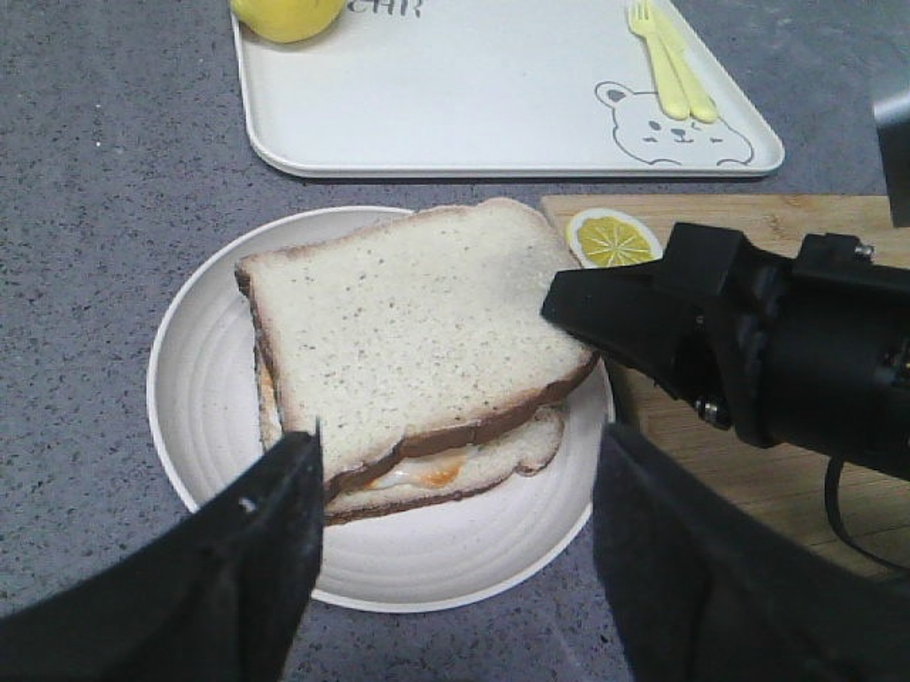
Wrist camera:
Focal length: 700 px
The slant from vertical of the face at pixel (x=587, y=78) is 90°.
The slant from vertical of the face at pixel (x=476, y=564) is 57°.
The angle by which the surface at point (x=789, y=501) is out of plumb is 89°.
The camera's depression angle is 52°.
